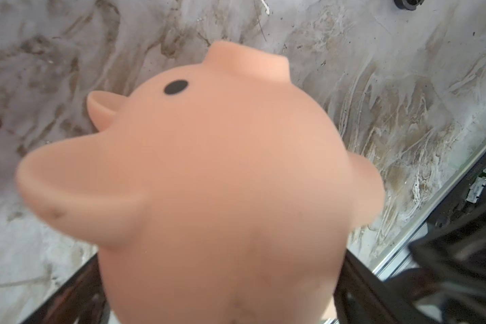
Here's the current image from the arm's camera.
To point right at the peach-pink piggy bank, the image-frame shift for the gripper is up.
